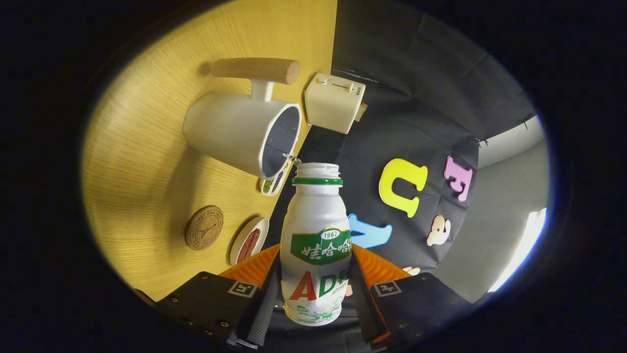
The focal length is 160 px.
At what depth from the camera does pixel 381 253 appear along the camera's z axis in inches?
28.76

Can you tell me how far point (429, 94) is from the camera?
0.684 meters

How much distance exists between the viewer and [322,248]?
96 millimetres

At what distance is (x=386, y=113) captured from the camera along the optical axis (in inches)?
30.40

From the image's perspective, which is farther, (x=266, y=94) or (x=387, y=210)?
(x=387, y=210)

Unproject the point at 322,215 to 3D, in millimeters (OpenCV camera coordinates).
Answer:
(4, 24, 101)

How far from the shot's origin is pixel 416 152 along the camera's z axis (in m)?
0.766

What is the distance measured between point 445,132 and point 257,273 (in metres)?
1.248

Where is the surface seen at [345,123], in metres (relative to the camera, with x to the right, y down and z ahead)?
(0.090, -0.218, 0.475)

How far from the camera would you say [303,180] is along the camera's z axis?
0.106 m

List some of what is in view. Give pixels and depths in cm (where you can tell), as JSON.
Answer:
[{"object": "cup", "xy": [242, 132], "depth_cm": 9.2}, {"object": "beige box", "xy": [334, 103], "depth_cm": 39.0}, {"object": "bottle", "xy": [316, 240], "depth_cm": 9.6}, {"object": "coaster", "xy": [204, 228], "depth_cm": 17.0}, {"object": "table", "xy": [147, 171]}]

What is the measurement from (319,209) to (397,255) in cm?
89.6

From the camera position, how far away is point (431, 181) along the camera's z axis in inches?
30.03

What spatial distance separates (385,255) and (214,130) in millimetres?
923

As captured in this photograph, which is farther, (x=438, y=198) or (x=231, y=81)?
(x=438, y=198)

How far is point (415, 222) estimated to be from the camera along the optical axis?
2.449ft

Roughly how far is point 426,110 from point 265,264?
1.214 metres

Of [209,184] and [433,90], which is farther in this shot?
[433,90]
